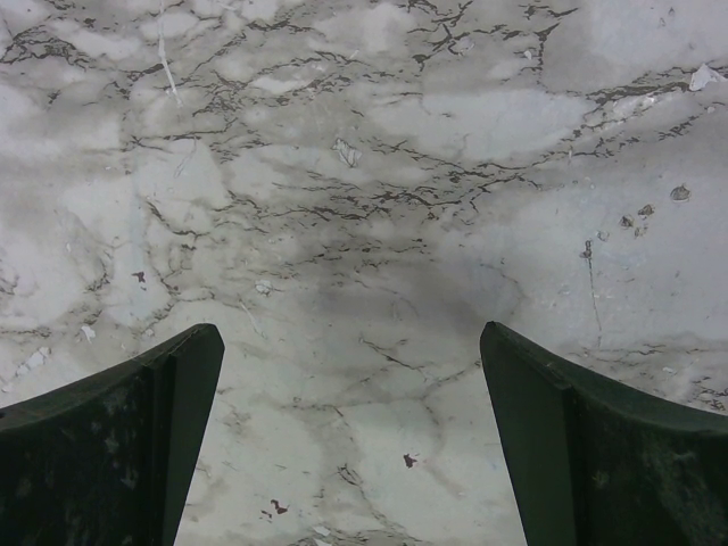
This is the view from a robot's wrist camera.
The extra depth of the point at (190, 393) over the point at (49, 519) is 53 mm.
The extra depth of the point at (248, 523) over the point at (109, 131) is 52 mm.
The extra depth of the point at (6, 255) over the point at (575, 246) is 51 mm.
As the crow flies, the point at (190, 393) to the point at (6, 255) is 168 mm.
